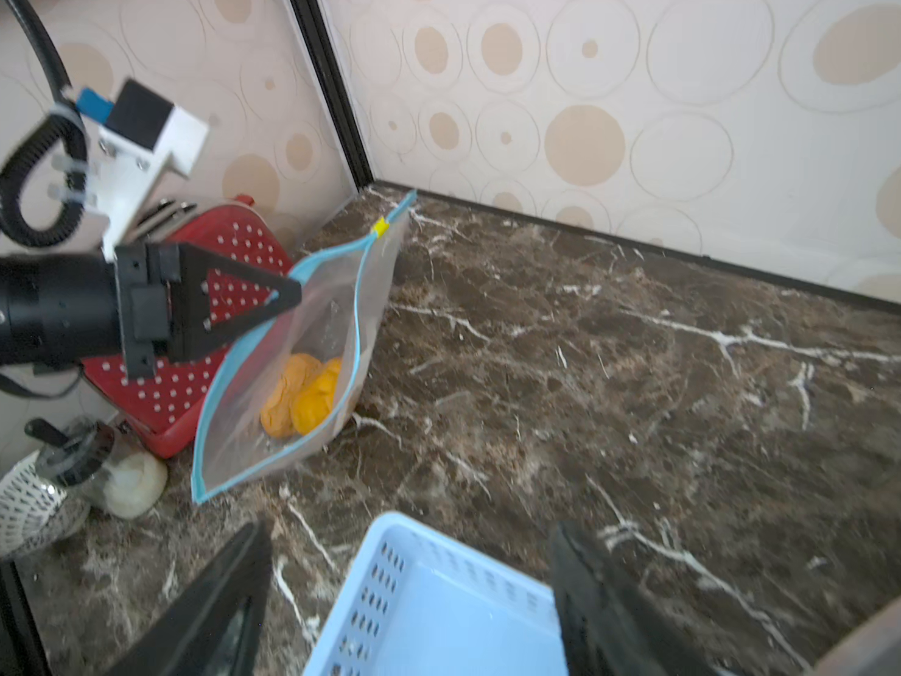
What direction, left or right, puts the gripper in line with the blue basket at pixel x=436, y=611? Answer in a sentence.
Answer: Measured against the claw, the blue basket at pixel x=436, y=611 lies right.
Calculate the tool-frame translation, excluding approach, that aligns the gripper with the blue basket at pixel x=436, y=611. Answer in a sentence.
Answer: To center the blue basket at pixel x=436, y=611 on the tool axis, the gripper moves 2.1cm to the right and 26.6cm down.
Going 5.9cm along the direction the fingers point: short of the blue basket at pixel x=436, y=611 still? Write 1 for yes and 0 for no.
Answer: 1
